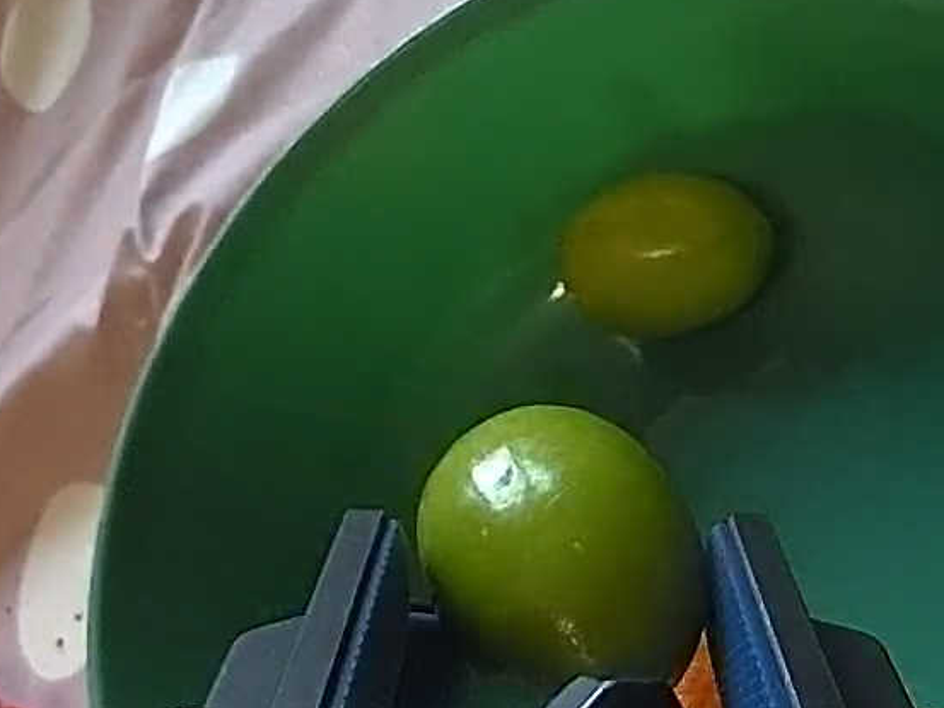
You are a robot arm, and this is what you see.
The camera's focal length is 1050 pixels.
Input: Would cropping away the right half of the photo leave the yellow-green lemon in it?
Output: no
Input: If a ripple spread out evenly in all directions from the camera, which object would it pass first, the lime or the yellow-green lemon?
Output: the lime
